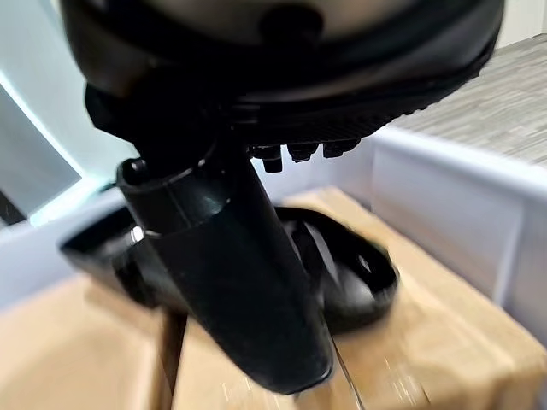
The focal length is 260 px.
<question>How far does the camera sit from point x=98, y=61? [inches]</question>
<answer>Close to 2 inches.</answer>
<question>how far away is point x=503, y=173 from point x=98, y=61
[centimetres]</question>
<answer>It's about 16 centimetres.</answer>
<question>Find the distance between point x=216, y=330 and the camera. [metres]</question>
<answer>Roughly 0.08 metres.</answer>
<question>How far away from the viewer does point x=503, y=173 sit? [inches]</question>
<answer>Estimated at 5 inches.</answer>
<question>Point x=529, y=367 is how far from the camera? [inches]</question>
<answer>About 4 inches from the camera.</answer>
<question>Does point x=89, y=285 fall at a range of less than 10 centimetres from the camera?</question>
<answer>no</answer>
